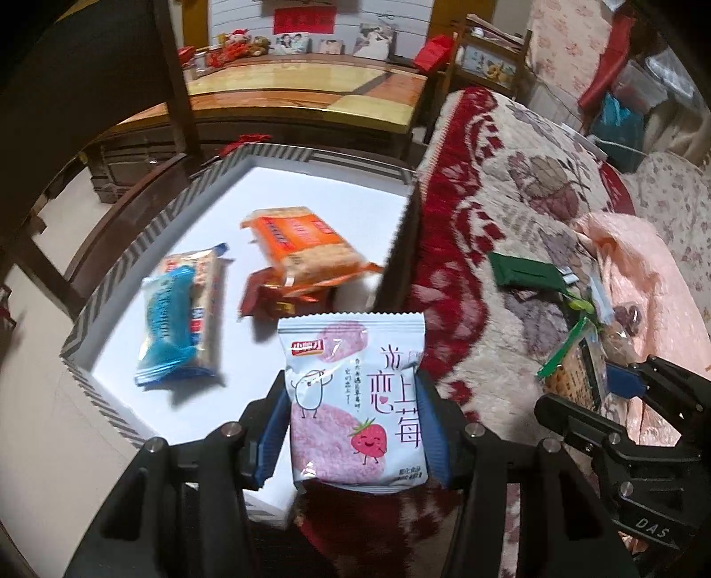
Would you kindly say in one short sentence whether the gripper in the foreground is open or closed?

The gripper is closed around a snack packet.

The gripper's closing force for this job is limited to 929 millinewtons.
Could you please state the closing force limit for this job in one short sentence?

The closing force limit is 929 millinewtons.

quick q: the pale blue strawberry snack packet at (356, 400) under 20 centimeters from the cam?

Yes.

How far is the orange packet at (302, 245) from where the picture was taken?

18.5 centimeters.

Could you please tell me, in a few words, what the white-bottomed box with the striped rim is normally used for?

Holding or storing items

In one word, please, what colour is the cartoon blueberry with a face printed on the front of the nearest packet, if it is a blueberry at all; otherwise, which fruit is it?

Strawberry

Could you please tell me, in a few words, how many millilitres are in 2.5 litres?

2,500 millilitres

